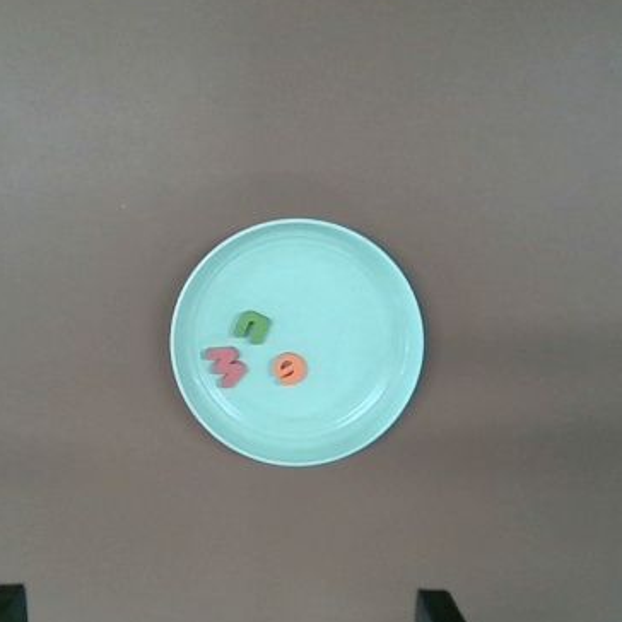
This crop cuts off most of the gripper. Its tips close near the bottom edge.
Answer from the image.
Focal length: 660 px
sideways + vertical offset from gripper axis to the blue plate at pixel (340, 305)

7.0 centimetres to the right and 6.3 centimetres up.

